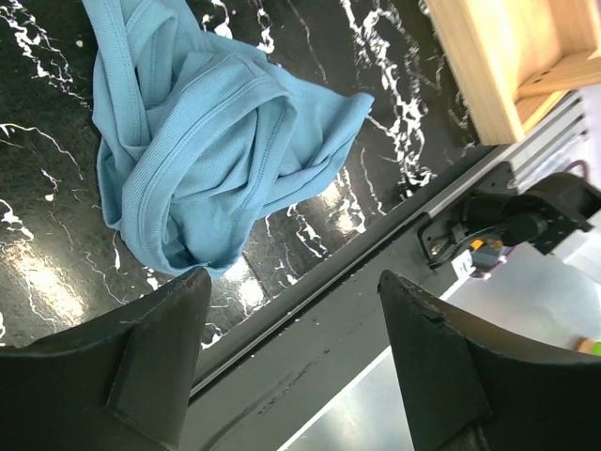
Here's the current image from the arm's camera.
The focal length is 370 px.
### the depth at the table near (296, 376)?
approx. 42.1 cm

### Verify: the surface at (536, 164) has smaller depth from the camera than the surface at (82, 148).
no

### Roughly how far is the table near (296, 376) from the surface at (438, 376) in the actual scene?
approx. 35.7 cm

